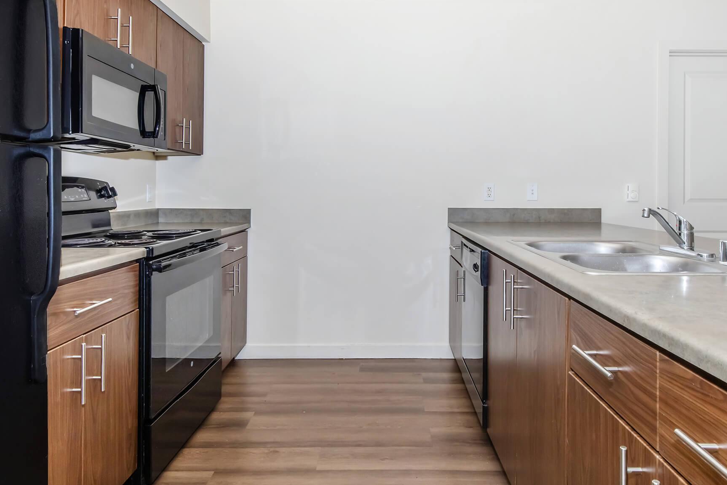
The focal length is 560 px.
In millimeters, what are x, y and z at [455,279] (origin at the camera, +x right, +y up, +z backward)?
(527, -218, -3358)

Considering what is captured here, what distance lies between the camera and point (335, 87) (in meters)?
3.56

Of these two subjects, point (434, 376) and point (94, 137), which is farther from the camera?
point (434, 376)

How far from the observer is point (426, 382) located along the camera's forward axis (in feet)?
10.4

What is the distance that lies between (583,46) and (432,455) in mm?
2698

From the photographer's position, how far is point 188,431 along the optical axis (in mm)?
2276

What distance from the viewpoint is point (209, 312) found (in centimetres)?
255

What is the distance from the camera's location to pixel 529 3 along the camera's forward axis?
11.8 feet

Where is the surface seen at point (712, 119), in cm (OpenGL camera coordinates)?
(218, 77, -375)

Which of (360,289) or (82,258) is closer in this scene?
(82,258)

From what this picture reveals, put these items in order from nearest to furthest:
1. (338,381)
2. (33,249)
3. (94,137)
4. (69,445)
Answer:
1. (33,249)
2. (69,445)
3. (94,137)
4. (338,381)

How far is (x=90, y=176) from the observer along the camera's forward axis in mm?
2548

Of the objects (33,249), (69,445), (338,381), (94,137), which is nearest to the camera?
(33,249)

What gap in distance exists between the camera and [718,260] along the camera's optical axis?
5.38 ft

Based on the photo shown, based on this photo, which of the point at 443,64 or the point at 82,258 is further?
the point at 443,64

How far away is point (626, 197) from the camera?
367cm

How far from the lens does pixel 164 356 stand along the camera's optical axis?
1.99 m

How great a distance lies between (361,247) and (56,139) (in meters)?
2.71

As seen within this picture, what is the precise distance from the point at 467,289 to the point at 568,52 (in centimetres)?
179

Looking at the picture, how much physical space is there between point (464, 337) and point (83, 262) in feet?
6.58

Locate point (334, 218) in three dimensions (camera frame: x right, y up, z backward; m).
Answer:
(-0.19, 0.15, -3.62)

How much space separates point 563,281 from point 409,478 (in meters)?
1.13

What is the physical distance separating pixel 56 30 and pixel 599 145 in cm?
335
